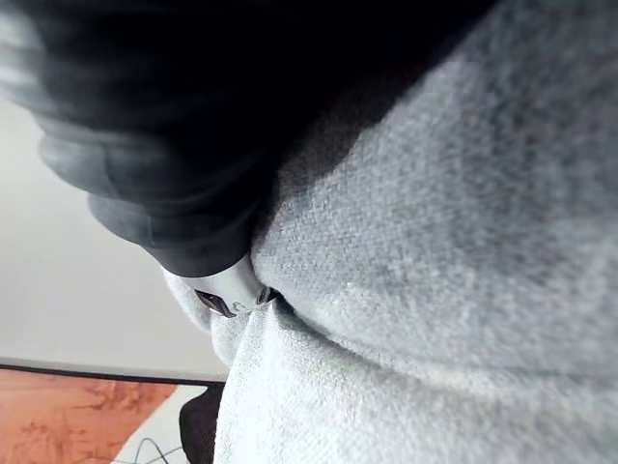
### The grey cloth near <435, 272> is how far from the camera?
0.054 meters.

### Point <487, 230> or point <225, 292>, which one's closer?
Point <487, 230>.

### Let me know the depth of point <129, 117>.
0.046 meters.

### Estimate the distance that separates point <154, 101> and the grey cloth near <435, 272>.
0.055 meters.

